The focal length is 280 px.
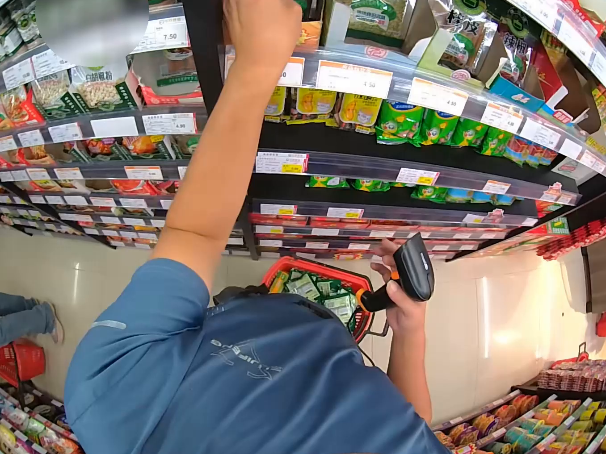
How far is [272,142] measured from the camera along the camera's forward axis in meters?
0.549

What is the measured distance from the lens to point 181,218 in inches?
11.49

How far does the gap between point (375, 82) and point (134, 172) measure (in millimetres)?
526

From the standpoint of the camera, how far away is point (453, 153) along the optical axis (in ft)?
1.986

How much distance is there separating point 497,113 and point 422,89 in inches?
5.70

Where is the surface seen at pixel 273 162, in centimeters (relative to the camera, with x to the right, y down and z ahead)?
(-5.6, -12.2, 51.1)

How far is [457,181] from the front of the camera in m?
0.732

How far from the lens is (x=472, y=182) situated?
74.2 centimetres

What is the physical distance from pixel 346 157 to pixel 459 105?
245 mm

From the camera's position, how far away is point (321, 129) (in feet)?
1.800

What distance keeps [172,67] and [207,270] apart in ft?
1.103

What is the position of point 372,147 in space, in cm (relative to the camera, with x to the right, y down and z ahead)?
(15.4, -17.6, 57.8)

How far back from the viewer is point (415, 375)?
387mm

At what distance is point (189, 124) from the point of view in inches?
14.99

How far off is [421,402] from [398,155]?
54.1 cm

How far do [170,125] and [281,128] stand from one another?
0.230 metres

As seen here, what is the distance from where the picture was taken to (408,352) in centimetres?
38.9

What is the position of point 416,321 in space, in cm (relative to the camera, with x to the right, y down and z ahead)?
(17.5, 14.7, 37.9)
